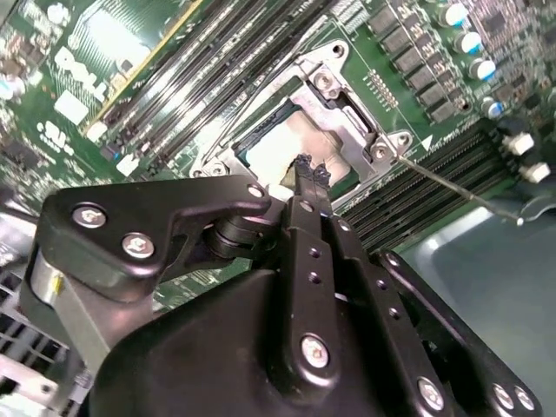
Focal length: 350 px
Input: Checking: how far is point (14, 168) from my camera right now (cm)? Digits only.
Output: 19
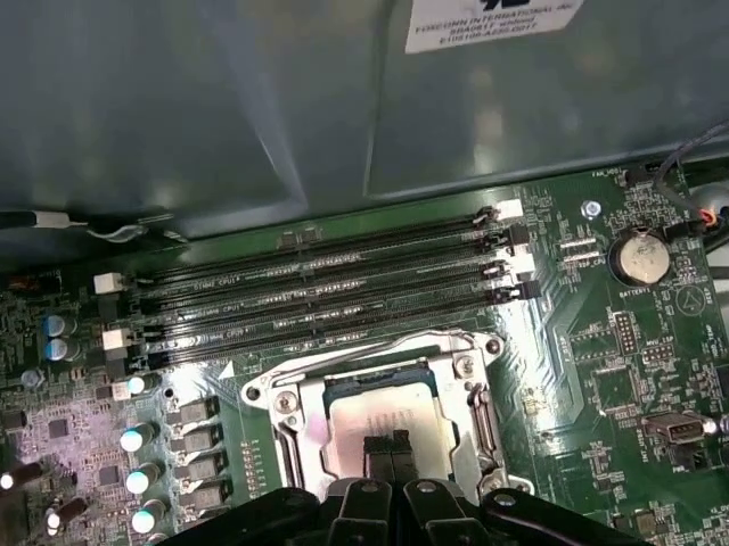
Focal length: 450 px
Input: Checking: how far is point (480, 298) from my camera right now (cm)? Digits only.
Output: 18
